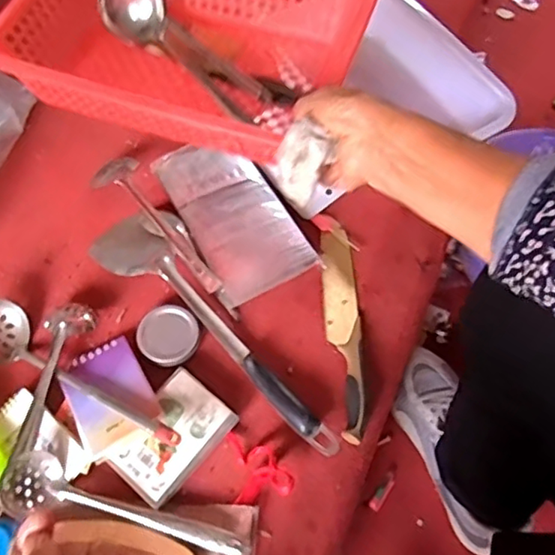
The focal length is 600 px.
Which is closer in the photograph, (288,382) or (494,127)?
(288,382)

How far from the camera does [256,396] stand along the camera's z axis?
596 millimetres

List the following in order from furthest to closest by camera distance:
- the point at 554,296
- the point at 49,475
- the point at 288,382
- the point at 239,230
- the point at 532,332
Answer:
the point at 239,230 → the point at 288,382 → the point at 49,475 → the point at 532,332 → the point at 554,296

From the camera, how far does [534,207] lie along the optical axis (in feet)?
1.132

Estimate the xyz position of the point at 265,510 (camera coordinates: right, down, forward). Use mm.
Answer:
(-12, 210, 544)

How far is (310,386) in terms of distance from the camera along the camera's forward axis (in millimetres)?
604

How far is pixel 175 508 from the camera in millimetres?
535

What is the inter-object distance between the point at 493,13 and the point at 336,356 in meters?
0.863

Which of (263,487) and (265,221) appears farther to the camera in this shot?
(265,221)

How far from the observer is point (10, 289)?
24.96 inches

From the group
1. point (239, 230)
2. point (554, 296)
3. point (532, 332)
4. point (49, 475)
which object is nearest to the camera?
point (554, 296)

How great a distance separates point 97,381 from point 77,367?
1.08 inches

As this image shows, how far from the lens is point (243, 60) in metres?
0.624

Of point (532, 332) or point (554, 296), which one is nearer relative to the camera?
point (554, 296)

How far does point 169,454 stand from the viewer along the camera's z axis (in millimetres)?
548

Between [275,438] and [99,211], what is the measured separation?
332mm

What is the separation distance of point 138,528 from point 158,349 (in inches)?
6.47

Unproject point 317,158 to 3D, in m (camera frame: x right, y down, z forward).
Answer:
(0.029, -0.087, 0.435)

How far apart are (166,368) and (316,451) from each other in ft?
0.545

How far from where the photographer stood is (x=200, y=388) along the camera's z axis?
575mm

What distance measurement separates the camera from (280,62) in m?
0.631

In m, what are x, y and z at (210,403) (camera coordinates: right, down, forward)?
(-0.064, 0.120, 0.568)

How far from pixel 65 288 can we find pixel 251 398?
9.28 inches
